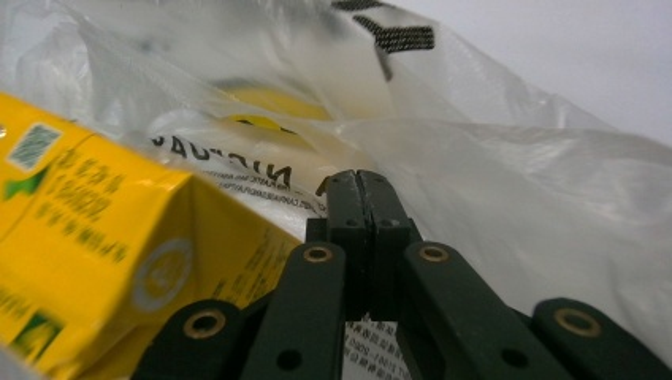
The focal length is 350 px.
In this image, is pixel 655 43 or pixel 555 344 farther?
pixel 655 43

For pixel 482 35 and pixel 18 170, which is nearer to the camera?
pixel 18 170

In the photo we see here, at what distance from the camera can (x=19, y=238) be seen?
0.213 feet

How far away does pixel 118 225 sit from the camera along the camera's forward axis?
6.1 centimetres

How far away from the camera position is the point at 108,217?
0.203ft

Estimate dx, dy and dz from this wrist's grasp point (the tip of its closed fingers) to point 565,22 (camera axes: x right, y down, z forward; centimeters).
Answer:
(10.7, -9.1, 6.0)

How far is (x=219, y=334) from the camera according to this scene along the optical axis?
0.054 metres

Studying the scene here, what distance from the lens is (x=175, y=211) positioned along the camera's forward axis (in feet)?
0.205

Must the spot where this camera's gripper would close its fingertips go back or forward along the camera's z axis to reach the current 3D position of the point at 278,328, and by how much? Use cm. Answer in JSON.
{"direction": "back", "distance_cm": 5.8}

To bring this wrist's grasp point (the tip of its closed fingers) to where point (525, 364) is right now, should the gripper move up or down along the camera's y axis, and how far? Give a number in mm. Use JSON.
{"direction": "down", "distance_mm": 18}

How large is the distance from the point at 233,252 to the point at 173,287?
23 mm

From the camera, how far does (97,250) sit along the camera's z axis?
6.0 cm

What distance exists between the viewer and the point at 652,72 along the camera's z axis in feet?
0.494

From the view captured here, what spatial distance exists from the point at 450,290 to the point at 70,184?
7.5 centimetres

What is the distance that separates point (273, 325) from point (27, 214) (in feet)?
0.176

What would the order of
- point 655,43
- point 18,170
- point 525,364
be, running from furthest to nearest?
1. point 655,43
2. point 18,170
3. point 525,364

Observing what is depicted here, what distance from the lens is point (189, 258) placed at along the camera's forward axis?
7.0 cm

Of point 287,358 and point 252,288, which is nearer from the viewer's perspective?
point 287,358

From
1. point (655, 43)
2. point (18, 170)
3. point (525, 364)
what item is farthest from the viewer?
point (655, 43)

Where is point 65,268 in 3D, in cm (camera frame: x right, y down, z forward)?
(-4.8, 1.4, 6.1)

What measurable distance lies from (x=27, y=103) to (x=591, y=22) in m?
0.227

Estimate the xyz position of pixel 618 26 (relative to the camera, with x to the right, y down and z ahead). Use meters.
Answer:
(0.136, -0.078, 0.164)

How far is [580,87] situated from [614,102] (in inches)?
0.57

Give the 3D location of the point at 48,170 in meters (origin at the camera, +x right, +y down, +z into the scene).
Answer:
(-0.058, -0.004, 0.069)

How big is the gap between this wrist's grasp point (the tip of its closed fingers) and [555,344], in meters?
0.067

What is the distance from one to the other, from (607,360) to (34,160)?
10.8 cm

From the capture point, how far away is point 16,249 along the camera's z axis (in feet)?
0.211
